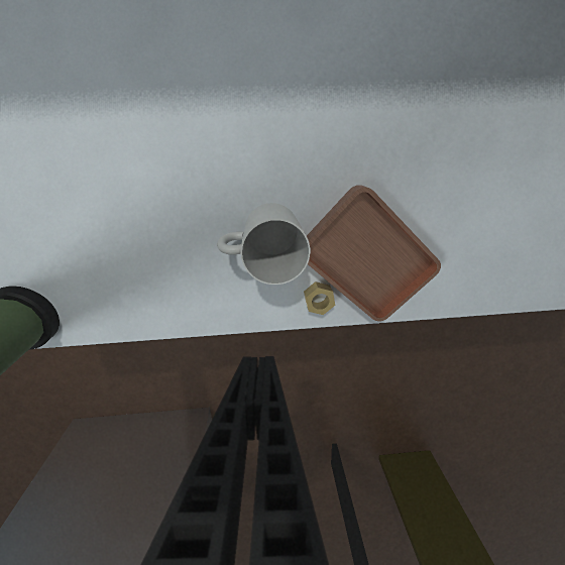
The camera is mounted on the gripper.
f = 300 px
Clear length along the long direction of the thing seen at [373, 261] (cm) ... 16
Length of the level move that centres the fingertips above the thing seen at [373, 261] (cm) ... 16
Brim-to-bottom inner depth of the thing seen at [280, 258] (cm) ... 9
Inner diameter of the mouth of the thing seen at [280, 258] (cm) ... 7
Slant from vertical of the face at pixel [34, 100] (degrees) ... 90
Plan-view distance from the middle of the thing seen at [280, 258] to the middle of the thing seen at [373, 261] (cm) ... 14
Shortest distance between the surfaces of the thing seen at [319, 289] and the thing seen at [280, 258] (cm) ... 6
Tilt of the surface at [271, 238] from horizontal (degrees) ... 0
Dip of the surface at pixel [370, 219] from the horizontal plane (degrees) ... 0
